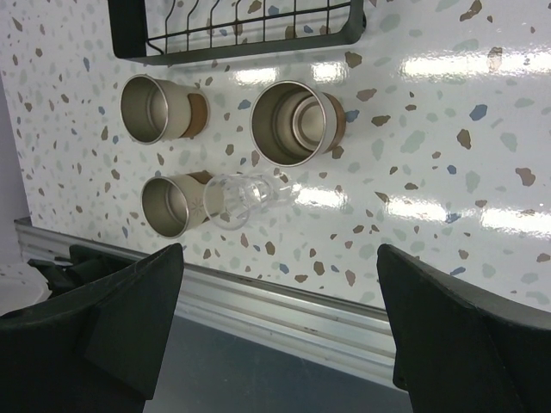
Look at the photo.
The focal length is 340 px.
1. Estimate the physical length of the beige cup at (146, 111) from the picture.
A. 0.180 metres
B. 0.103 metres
B
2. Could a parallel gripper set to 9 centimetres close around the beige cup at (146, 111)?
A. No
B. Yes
B
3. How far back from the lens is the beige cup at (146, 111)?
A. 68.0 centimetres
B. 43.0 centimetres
B
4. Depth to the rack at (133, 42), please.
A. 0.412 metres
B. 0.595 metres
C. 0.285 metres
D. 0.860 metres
A
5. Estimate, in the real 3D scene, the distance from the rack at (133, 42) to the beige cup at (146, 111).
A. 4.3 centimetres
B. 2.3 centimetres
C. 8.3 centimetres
C
